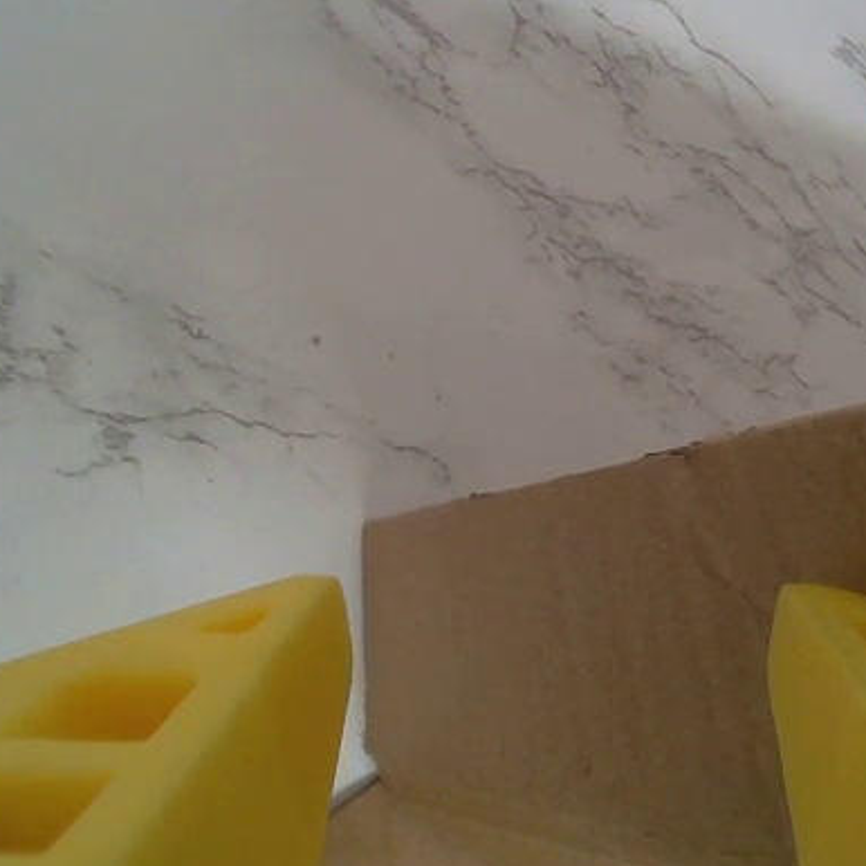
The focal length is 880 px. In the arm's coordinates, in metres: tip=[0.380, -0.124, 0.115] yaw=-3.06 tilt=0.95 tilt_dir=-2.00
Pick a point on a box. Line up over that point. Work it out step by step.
Box: at (570, 728)
Where the gripper would land: (280, 610)
Error right in the picture: about 0.025 m
Error up in the picture: about -0.016 m
Picture right, in the arm's axes = (cos(yaw), sin(yaw)) = (cos(-3.06), sin(-3.06)) = (-0.997, -0.082)
Picture up, in the arm's axes = (-sin(yaw), cos(yaw)) = (0.082, -0.997)
Move = error right * picture right + error up * picture up = 0.025 * (-0.997, -0.082) + (-0.016) * (0.082, -0.997) = (-0.026, 0.014) m
Goal = tip + move = (0.380, -0.124) + (-0.026, 0.014) = (0.354, -0.110) m
Length of the move = sqrt((-0.026)^2 + 0.014^2) = 0.030 m
Already lined up (within 0.02 m)? 0.030 >= 0.02, so no
